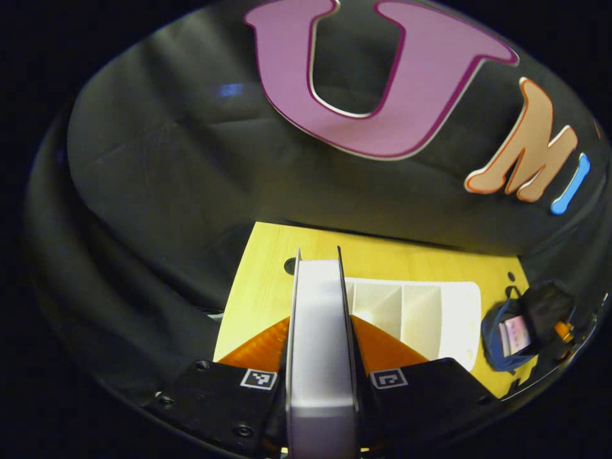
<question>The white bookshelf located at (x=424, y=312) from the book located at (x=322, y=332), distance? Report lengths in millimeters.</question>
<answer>337 millimeters.</answer>
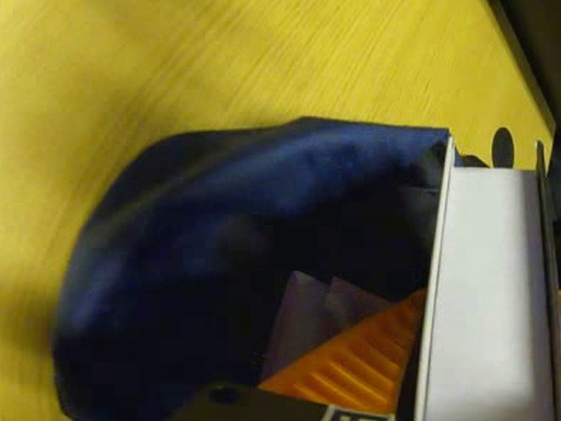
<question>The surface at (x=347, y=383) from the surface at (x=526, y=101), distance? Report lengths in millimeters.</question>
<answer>439 millimeters.</answer>
